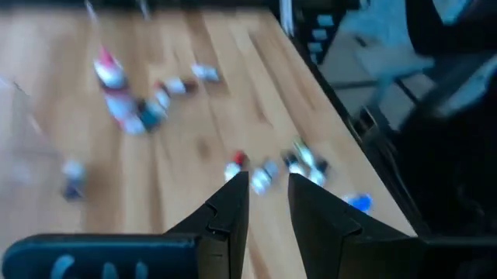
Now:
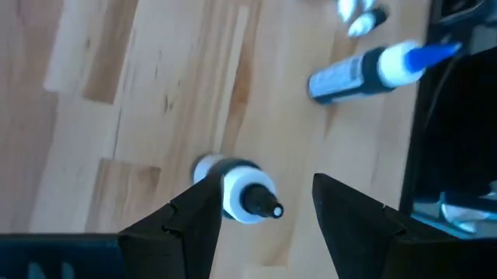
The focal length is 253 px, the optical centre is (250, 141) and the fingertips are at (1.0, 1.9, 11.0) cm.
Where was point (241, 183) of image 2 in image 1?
out of view
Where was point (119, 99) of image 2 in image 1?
out of view
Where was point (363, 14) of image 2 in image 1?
[312, 169]
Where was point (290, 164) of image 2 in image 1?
out of view
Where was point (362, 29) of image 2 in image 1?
[317, 180]
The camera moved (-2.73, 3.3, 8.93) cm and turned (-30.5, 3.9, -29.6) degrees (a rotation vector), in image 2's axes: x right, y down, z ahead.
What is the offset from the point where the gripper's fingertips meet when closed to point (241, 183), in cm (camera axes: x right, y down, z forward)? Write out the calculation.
Match in image 1: out of view, so can't triangulate
Estimated depth ≈ 12.7 cm
Right of the camera = (x - centre x) · depth / focal length = (241 - 250) · 12.7 / 253 = -0.5 cm
Down from the camera = (y - centre y) · depth / focal length = (183 - 141) · 12.7 / 253 = 2.1 cm
Offset = (right, down, depth) - fingertips = (-0.5, 2.1, 12.7) - (1.0, 1.9, 11.0) = (-1.5, 0.2, 1.7) cm
Is that point where the fingertips would close? no
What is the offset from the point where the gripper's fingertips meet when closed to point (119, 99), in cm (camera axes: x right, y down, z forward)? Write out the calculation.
Match in image 1: out of view, so can't triangulate
Estimated depth ≈ 18.9 cm
Right of the camera = (x - centre x) · depth / focal length = (119 - 250) · 18.9 / 253 = -9.8 cm
Down from the camera = (y - centre y) · depth / focal length = (99 - 141) · 18.9 / 253 = -3.1 cm
Offset = (right, down, depth) - fingertips = (-9.8, -3.1, 18.9) - (1.0, 1.9, 11.0) = (-10.8, -5.0, 7.9) cm
Is that point where the fingertips would close? no
